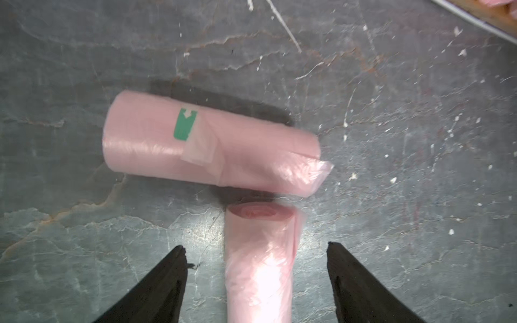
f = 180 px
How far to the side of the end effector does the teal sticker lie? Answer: left 0.044 meters
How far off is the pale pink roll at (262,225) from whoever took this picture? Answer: roughly 0.122 meters
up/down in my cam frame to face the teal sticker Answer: up
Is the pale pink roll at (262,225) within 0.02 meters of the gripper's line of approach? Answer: yes
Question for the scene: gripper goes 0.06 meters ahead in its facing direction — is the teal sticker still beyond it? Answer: no
